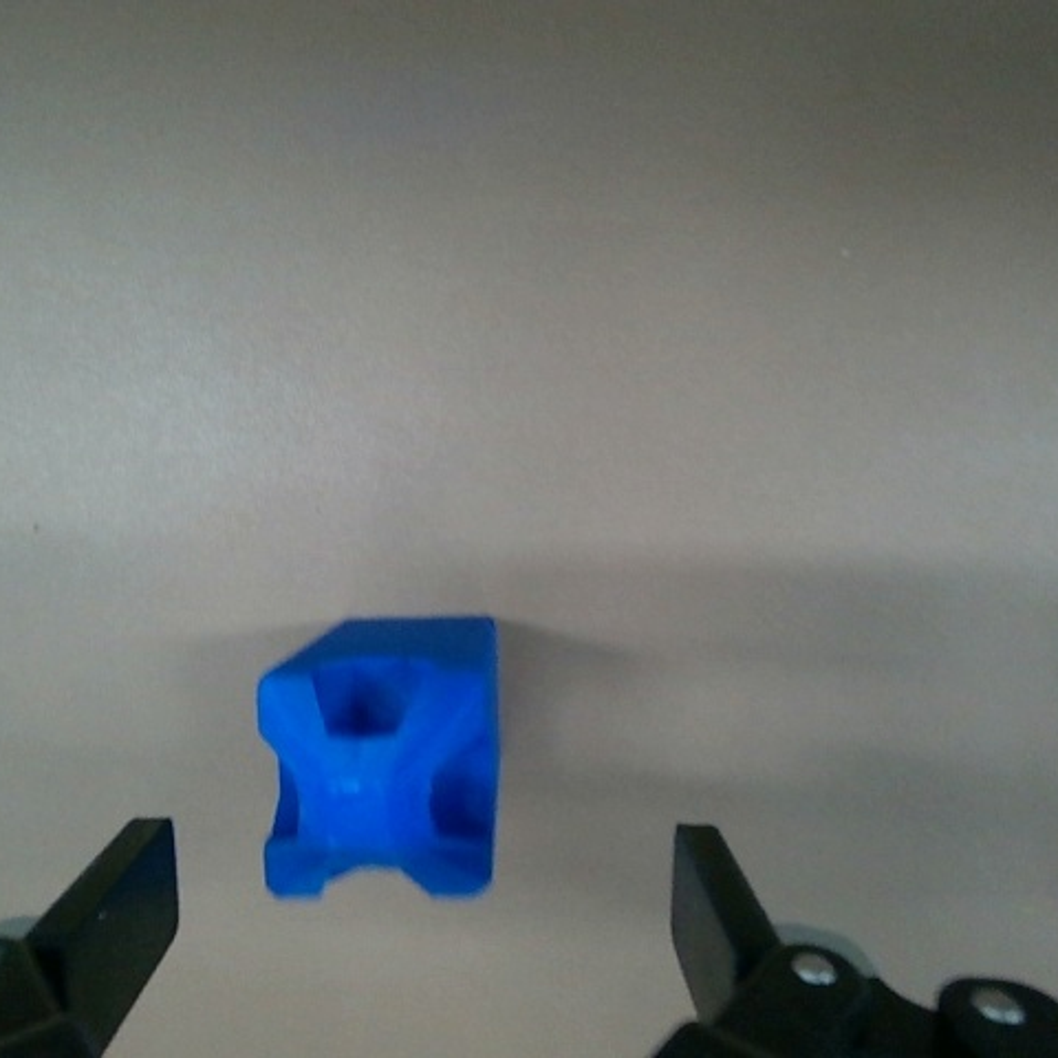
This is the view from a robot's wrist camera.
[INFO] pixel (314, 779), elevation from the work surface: 3.3 inches
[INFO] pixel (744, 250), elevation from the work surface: 0.0 inches
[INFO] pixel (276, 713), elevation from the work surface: 3.1 inches
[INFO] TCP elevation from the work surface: 3.6 inches
